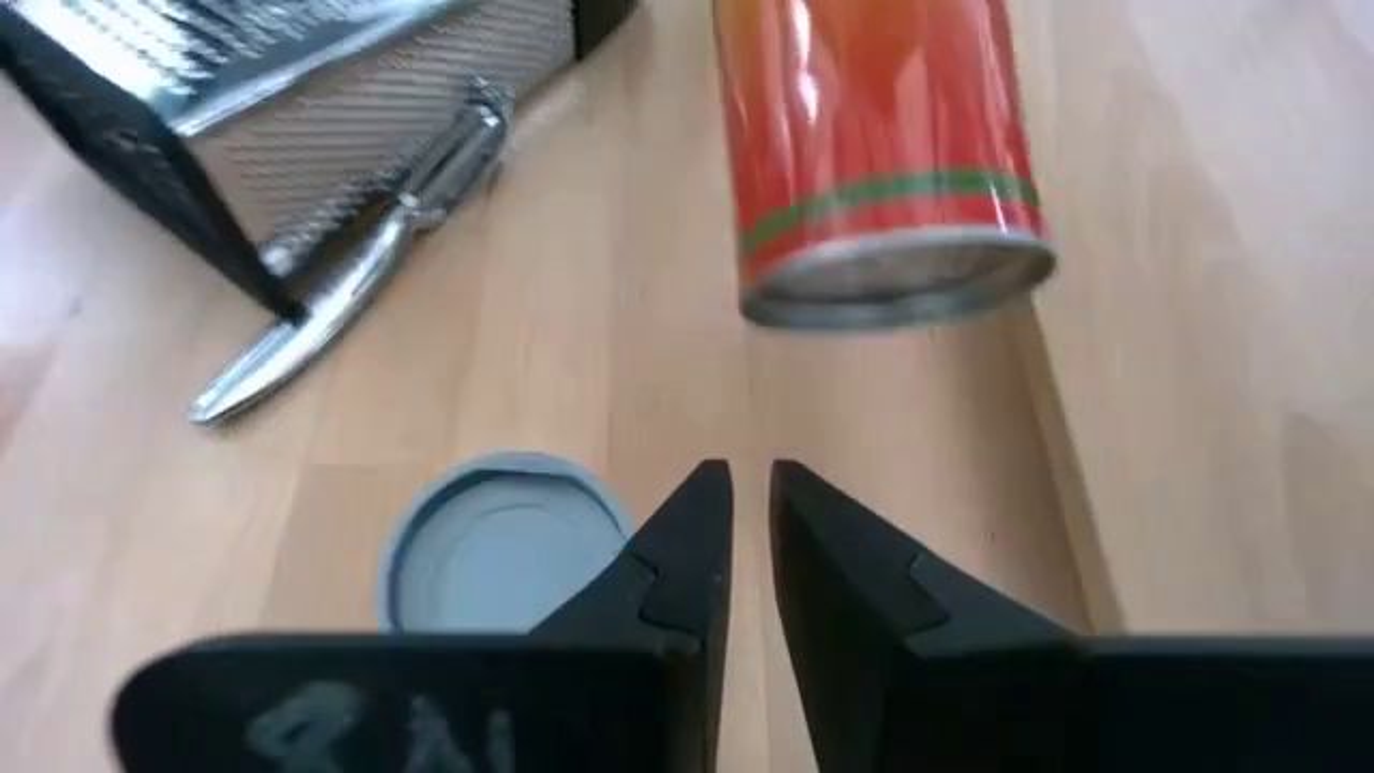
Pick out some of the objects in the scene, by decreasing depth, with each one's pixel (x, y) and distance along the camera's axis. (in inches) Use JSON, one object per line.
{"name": "metal box grater", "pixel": [256, 132], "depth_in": 8.0}
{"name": "gray round lid", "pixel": [503, 542], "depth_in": 7.2}

